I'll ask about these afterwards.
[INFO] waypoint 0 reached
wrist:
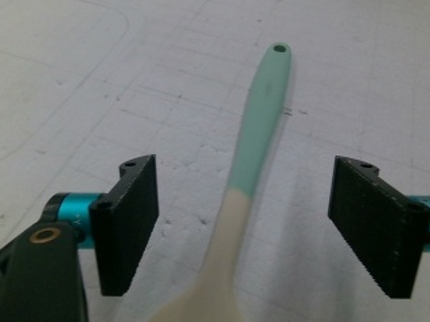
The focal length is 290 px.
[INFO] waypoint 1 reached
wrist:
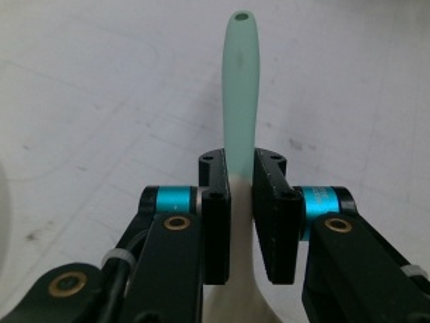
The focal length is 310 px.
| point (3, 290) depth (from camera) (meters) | 0.128 |
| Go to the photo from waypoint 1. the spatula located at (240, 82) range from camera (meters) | 0.126 |
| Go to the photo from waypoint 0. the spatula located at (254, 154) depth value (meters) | 0.135 |
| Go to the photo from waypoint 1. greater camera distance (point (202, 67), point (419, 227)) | point (202, 67) |
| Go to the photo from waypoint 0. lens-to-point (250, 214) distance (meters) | 0.122 |
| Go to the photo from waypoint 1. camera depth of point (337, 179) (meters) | 0.170 |
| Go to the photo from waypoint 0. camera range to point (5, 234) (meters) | 0.116 |
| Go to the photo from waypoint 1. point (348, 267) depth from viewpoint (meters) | 0.056 |
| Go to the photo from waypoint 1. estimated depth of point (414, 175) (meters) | 0.173 |
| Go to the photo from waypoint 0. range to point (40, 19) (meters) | 0.199 |
